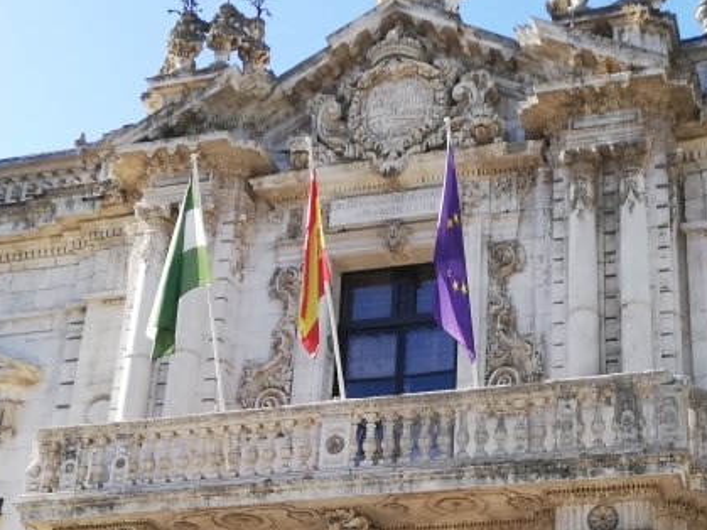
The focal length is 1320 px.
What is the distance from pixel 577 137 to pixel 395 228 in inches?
103

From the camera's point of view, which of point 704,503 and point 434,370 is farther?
point 434,370

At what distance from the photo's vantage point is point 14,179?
67.5ft

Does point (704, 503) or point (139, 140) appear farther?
point (139, 140)

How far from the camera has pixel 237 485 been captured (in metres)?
14.0

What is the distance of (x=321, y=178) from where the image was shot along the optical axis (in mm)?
17679

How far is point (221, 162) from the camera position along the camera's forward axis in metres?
17.8

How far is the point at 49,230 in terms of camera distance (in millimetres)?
19437

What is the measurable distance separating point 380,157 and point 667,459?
21.2 feet

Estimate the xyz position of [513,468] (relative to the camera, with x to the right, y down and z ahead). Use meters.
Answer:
(1.60, 2.03, 13.09)

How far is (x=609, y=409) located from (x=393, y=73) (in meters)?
6.53

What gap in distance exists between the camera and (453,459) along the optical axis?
13470 mm

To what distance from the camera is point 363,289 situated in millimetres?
17498

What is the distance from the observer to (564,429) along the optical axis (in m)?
13.3

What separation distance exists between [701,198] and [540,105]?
2293mm

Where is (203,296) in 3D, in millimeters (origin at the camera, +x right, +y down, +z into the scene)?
(-1889, 416, 17230)

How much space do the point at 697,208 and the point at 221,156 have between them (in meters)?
6.16

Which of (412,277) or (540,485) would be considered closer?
(540,485)

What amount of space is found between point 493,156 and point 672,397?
4.89 metres

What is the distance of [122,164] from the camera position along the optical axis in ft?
59.9

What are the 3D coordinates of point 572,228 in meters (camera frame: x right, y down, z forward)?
(2.63, -0.44, 15.83)
